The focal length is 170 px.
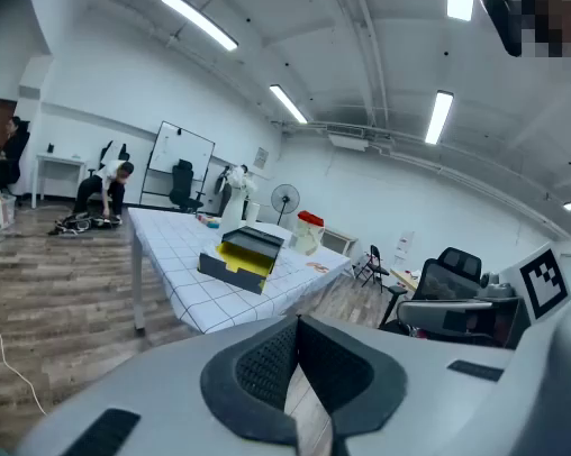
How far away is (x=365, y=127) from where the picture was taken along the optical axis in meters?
3.021

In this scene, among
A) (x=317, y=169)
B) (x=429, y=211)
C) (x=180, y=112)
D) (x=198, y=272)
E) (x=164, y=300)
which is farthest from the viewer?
(x=317, y=169)

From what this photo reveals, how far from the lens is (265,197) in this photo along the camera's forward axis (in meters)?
5.279

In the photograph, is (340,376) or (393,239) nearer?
(340,376)

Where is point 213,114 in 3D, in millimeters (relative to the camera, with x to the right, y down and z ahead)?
(-1596, -2476, 3178)

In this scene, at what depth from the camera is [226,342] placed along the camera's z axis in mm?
66

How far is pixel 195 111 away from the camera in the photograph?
2.863m

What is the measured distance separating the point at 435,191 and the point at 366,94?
253.5cm

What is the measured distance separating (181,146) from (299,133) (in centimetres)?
347.8

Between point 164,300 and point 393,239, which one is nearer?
point 164,300

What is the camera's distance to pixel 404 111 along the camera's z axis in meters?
2.503

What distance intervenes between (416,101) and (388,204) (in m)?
2.227

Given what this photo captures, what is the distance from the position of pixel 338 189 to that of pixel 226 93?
11.571 feet

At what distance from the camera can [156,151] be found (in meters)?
2.576

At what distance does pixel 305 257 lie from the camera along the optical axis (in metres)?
0.913

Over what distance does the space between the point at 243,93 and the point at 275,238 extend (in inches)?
168.85

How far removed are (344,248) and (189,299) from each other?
11.424 feet

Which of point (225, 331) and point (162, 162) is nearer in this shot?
point (225, 331)

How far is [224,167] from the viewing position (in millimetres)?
3966

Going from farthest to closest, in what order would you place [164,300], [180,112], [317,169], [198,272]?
[317,169], [180,112], [164,300], [198,272]

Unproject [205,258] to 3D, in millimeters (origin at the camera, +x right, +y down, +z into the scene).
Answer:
(-217, 82, 433)

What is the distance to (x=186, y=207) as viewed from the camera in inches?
115.26

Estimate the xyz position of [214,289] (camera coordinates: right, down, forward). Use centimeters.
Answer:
(-17.7, 15.0, 39.0)
